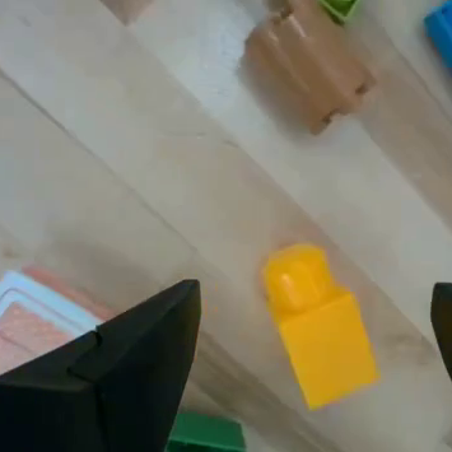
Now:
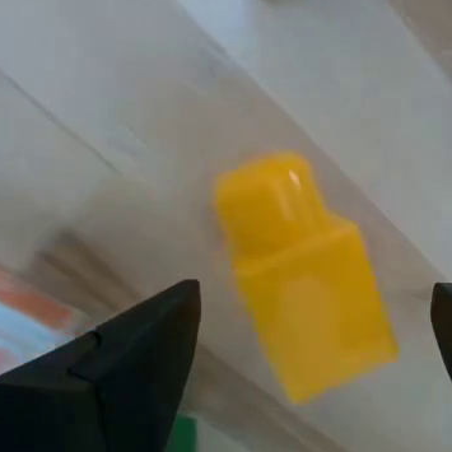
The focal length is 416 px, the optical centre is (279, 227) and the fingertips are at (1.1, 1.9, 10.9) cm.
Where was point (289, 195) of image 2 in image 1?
[311, 272]
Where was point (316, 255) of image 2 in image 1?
[331, 315]
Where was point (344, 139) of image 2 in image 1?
[347, 233]
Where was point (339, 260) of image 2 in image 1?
[344, 318]
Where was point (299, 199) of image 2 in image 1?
[318, 275]
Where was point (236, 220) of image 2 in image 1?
[276, 287]
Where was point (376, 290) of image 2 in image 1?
[367, 338]
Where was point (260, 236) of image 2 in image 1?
[292, 298]
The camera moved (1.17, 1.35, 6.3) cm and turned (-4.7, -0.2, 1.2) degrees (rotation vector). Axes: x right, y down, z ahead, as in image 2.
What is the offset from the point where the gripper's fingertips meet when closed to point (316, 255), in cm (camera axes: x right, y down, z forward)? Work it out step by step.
Match in image 1: (331, 315)
Lens distortion: small
Without the rotation = (331, 315) rotated by (4.7, 0.2, -1.2) degrees = (333, 279)
Parallax in y = 279 - 255 = 24 px
Pixels from centre = 279 - 227 = 52 px
Depth = (focal length * move down - pixels from centre * move ahead) / parallax = (416 * 1.35 - 52 * 6.3) / 24 = (561.6 - 327.6) / 24 = 234 / 24 = 9.8 cm
Right of the camera = (x - centre x) * depth / focal length = (316 - 279) * 9.8 / 416 = 0.9 cm
Down from the camera = (y - centre y) * depth / focal length = (255 - 227) * 9.8 / 416 = 0.7 cm
From the fingertips = (right, down, depth) - fingertips = (0.9, 0.7, 9.8) - (1.1, 1.9, 10.9) = (-0.2, -1.2, -1.1) cm
Would the fingertips close on that exact spot? maybe
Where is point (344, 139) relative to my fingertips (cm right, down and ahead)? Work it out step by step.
Match in image 1: (347, 233)
Lens distortion: small
Without the rotation = (347, 233) rotated by (4.7, 0.2, -1.2) degrees = (348, 197)
Parallax in y = 197 - 139 = 58 px
Pixels from centre = 197 - 227 = -30 px
Depth = (focal length * move down - pixels from centre * move ahead) / parallax = (416 * 1.35 - (-30) * 6.3) / 58 = (561.6 - (-189)) / 58 = 750.6 / 58 = 12.9 cm
Right of the camera = (x - centre x) * depth / focal length = (344 - 279) * 12.9 / 416 = 2.0 cm
Down from the camera = (y - centre y) * depth / focal length = (139 - 227) * 12.9 / 416 = -2.7 cm
From the fingertips = (right, down, depth) - fingertips = (2.0, -2.7, 12.9) - (1.1, 1.9, 10.9) = (0.9, -4.6, 2.0) cm
Would the fingertips close on that exact spot? no
